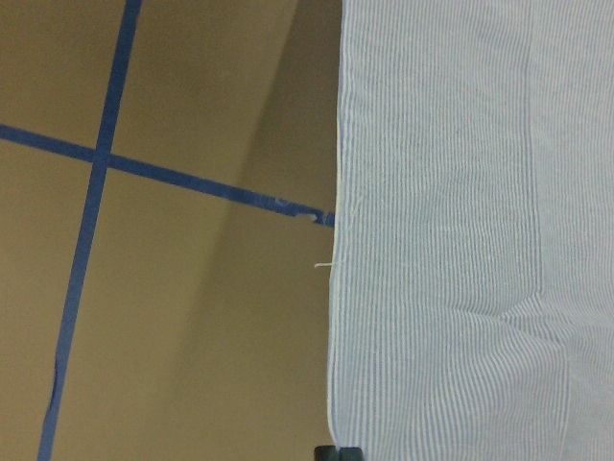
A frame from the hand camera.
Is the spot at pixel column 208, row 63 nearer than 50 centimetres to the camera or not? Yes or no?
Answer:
yes
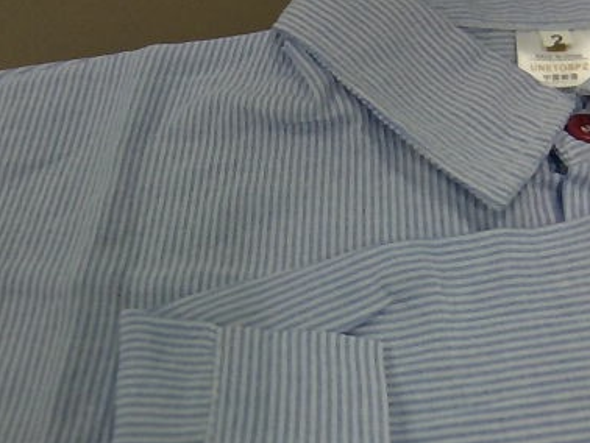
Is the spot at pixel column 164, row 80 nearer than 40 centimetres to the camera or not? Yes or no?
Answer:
yes
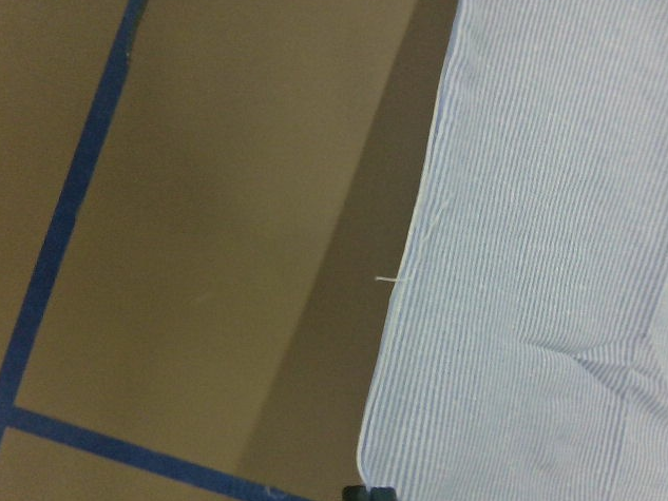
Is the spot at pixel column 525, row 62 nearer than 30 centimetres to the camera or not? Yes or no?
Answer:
yes
